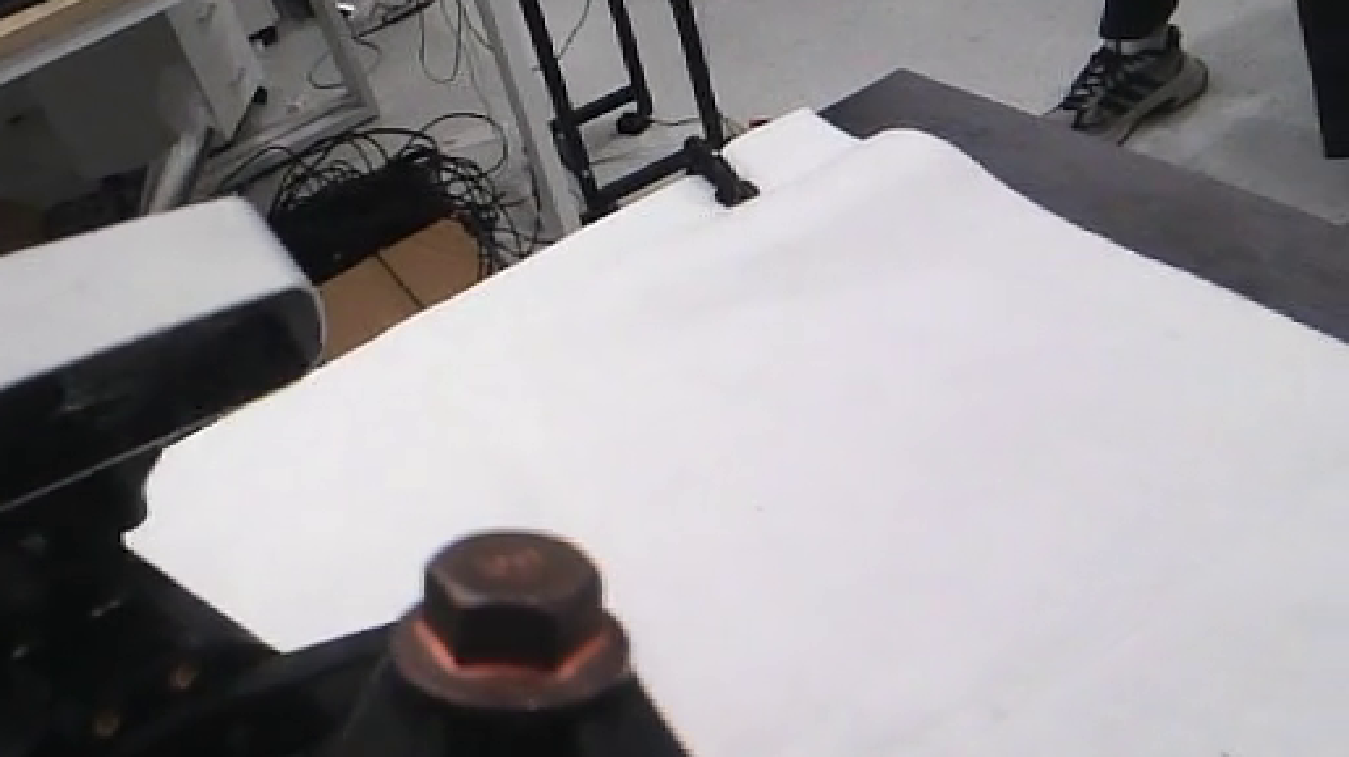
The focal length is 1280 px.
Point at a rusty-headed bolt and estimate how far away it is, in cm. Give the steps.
Location: (514, 629)
Opposite edges: (402, 620), (614, 620)
Size in the image = 614 - 402 = 212 px
Physical size: about 1.8 cm
Distance = focal length * physical size / size in the image = 1280 * 1.8 / 212 = 10.9 cm
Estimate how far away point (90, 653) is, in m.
0.191
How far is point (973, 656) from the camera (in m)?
0.442
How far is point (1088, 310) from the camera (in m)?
0.560
